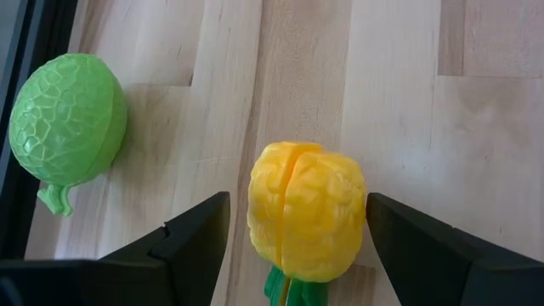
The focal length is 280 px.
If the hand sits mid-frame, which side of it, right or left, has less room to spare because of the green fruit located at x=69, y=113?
left
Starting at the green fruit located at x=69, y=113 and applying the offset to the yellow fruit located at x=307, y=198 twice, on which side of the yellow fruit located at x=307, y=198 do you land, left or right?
right
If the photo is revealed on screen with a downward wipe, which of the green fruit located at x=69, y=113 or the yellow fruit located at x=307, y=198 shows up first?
the green fruit
